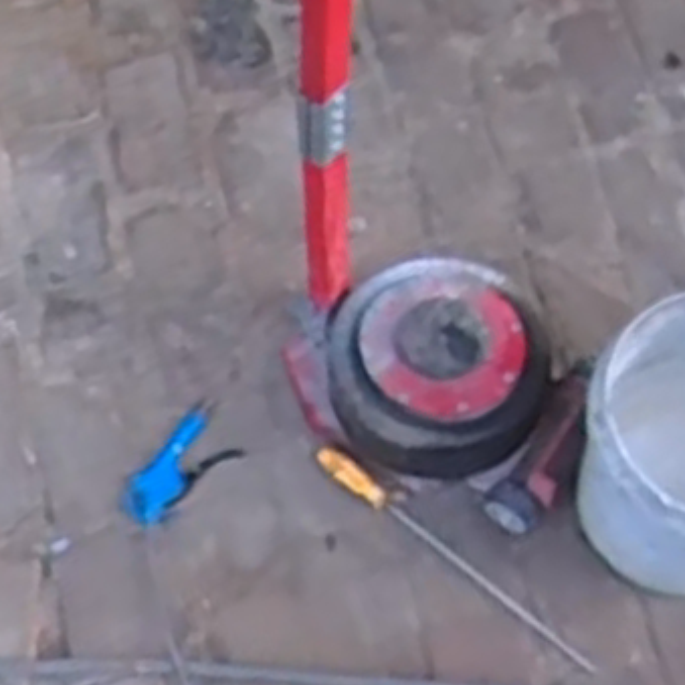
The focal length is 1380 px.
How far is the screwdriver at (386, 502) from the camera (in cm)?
151.1
